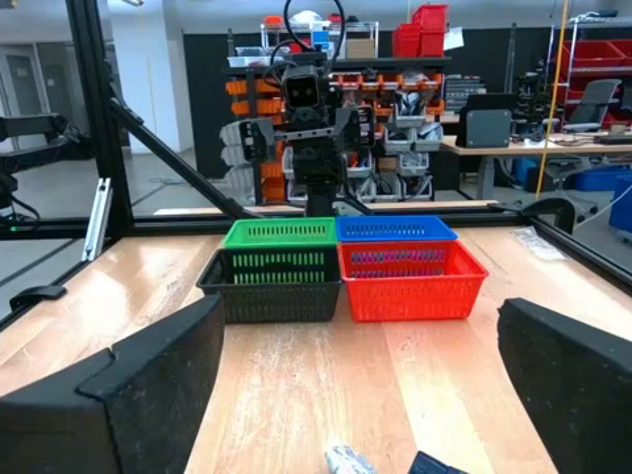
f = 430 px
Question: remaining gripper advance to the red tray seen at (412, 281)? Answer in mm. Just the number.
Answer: 292

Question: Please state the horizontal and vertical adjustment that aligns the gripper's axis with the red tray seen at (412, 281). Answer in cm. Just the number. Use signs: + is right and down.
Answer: [8.4, 13.3]

